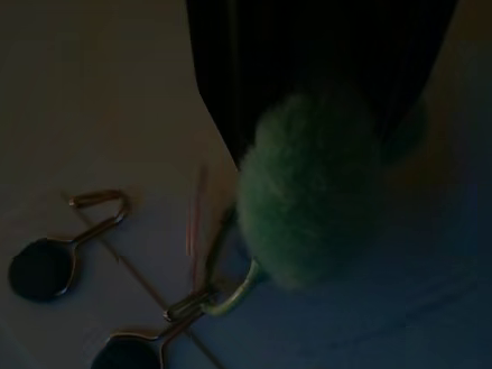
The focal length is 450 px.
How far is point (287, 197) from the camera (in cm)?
6.9
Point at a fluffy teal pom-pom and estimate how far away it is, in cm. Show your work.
Location: (308, 192)
Opposite edges: (309, 94), (309, 285)
Span in the image = 285 - 94 = 191 px
Real span: about 3.1 cm
Distance = focal length * real span / span in the image = 450 * 3.1 / 191 = 7.3 cm
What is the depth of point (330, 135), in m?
0.068
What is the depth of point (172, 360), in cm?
16.4
